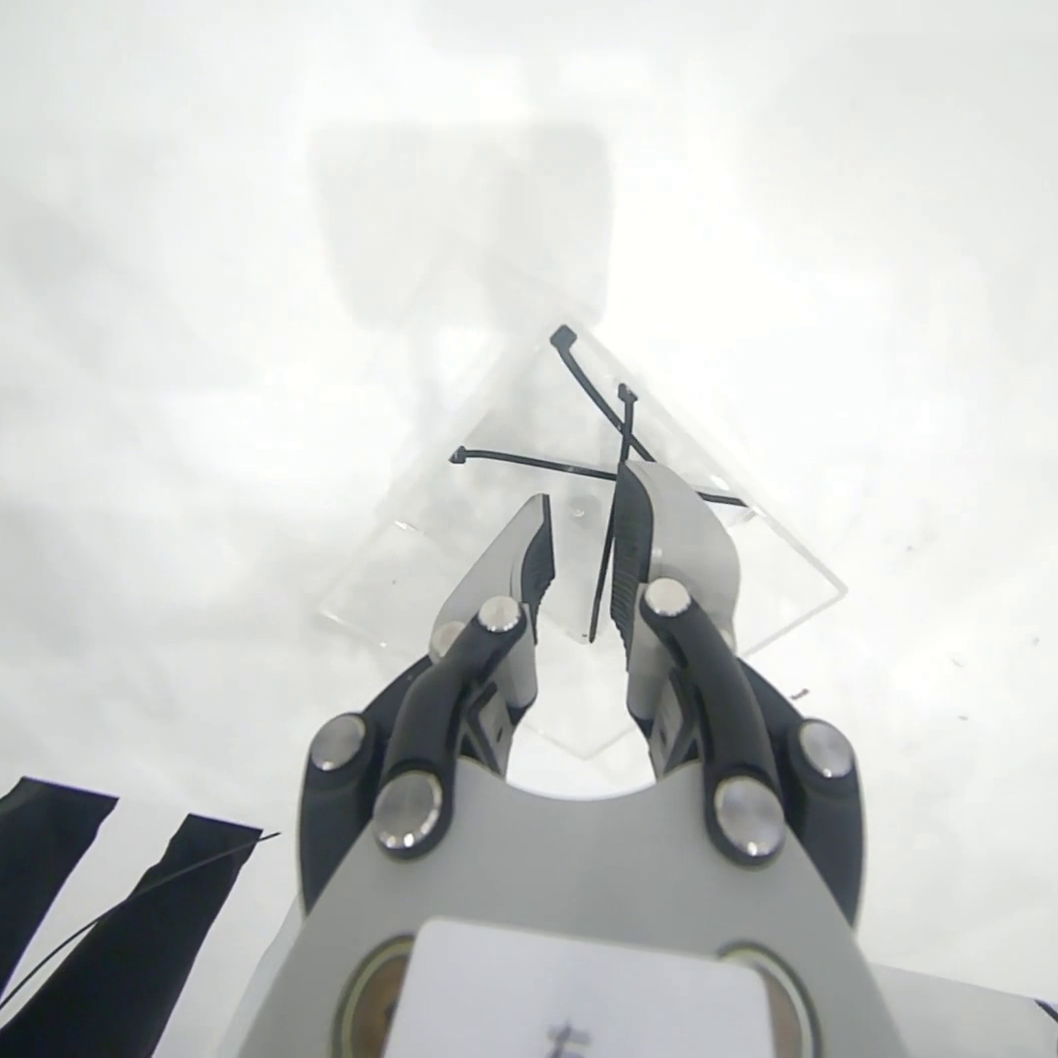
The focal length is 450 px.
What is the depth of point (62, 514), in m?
0.14
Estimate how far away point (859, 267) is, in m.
0.11
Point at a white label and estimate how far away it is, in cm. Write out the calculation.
Location: (484, 990)
Edge pixels: (403, 988), (763, 988)
Apparent size = 763 - 403 = 360 px
Real size ≈ 3.7 cm
Distance = focal length × real size / apparent size = 450 × 3.7 / 360 = 4.6 cm
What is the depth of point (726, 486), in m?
0.14
